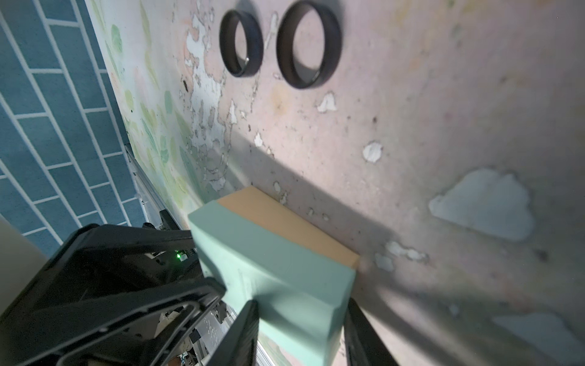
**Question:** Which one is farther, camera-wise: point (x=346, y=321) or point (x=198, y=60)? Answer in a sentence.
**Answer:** Given point (x=346, y=321) and point (x=198, y=60), the farther one from the lens is point (x=198, y=60).

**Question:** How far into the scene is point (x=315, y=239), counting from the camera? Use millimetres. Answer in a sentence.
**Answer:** The estimated depth of point (x=315, y=239) from the camera is 93 millimetres.

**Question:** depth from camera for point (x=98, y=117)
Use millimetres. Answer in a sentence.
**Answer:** The depth of point (x=98, y=117) is 390 millimetres.

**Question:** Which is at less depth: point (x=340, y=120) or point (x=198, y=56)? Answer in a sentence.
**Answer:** Looking at point (x=340, y=120) and point (x=198, y=56), the camera sits closer to point (x=340, y=120).

